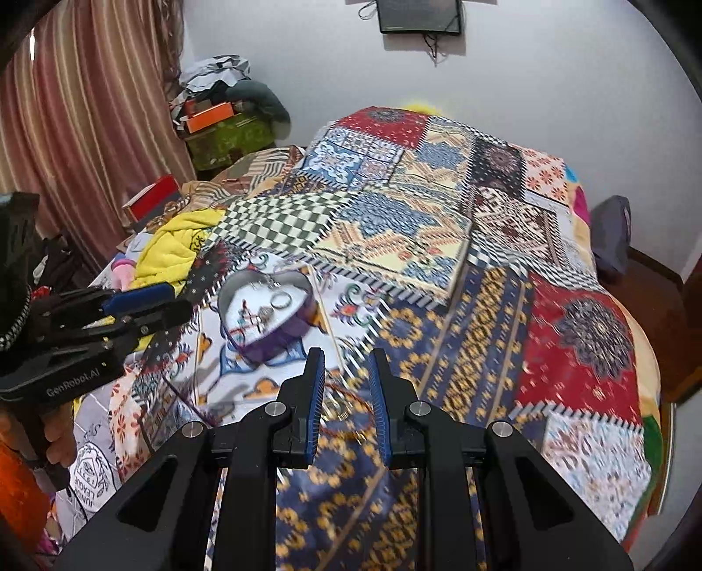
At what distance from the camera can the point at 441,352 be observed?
0.234 m

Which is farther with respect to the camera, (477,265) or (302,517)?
(477,265)

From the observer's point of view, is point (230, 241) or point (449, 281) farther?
point (230, 241)

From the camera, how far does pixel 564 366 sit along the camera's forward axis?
167 mm

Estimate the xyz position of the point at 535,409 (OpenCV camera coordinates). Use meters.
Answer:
(0.148, 0.091, 0.154)

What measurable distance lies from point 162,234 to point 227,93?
1.205 metres

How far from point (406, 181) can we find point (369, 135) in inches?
7.42

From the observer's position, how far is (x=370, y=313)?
26.7 cm

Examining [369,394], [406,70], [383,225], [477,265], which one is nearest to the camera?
[369,394]

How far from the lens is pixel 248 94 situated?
119.2cm

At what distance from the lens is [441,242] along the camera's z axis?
30.1 cm

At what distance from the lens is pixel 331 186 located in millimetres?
548

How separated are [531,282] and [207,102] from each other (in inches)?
66.27

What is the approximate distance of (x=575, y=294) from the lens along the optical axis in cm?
23.0

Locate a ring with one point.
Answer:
(281, 301)

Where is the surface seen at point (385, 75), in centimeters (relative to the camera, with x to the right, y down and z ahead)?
(21.9, -110.3, 105.5)

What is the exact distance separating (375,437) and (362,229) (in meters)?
0.228

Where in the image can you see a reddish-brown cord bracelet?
(351, 400)

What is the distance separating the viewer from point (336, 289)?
28.4 cm
